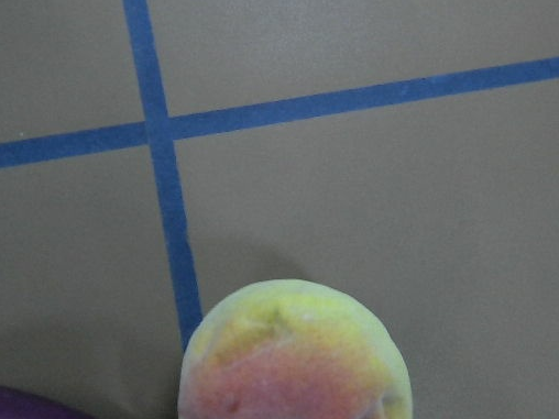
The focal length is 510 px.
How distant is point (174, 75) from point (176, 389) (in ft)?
0.425

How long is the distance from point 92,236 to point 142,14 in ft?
0.318

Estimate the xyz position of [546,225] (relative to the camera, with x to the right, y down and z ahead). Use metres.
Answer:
(0.120, 0.007, 0.233)

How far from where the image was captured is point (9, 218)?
0.199 metres

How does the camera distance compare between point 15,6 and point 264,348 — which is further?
point 15,6

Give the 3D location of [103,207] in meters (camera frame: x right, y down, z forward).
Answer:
(-0.072, -0.001, 0.205)

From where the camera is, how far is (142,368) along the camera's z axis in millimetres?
202

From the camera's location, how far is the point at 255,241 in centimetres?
21.3

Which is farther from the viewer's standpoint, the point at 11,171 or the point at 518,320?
the point at 518,320

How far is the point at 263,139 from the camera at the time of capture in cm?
21.7

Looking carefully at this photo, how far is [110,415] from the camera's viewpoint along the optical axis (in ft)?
0.653

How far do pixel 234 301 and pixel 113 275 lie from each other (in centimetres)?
6.6

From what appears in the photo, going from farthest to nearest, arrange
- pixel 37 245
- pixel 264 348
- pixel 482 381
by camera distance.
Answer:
pixel 482 381 > pixel 37 245 > pixel 264 348

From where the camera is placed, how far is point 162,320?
0.205m

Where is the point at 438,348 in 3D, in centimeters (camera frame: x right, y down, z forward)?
(6.8, 5.9, 22.1)

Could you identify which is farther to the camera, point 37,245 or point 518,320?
point 518,320

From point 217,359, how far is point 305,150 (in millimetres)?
103

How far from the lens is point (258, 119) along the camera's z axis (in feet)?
0.713

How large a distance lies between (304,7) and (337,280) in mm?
122

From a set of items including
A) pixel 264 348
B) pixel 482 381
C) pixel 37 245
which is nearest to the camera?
pixel 264 348

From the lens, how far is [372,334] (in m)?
0.156

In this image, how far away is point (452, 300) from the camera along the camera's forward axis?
22.4 centimetres

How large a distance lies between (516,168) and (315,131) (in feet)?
0.308
